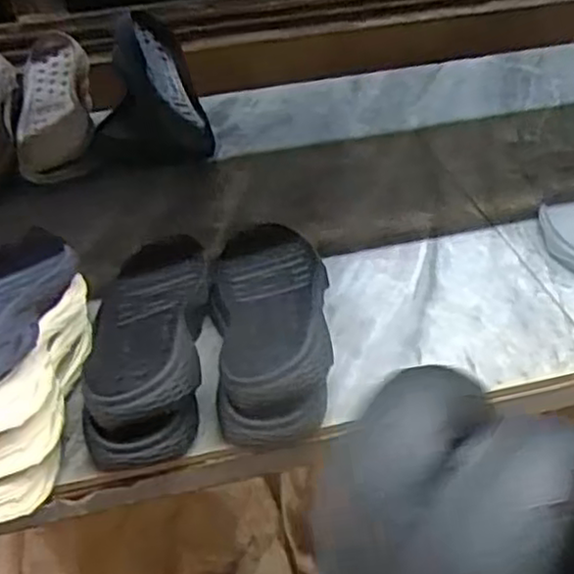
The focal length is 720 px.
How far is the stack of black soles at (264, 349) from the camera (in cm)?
66.1
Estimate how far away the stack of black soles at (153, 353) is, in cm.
64.9
